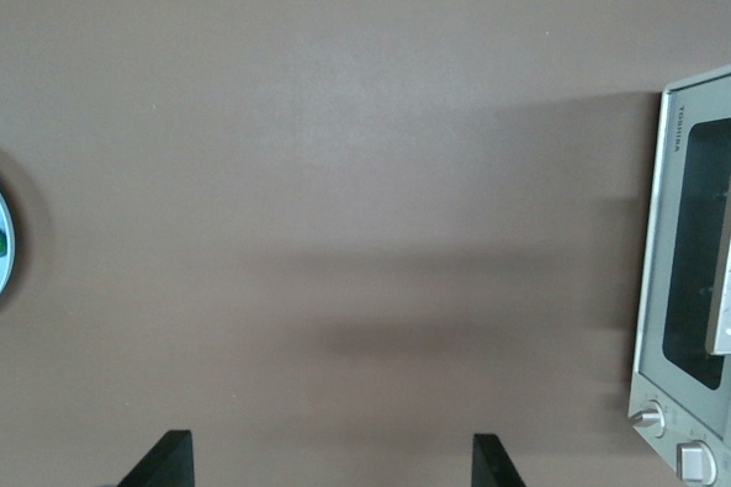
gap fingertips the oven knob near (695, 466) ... 38.9 cm
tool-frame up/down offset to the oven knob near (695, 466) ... down 14.2 cm
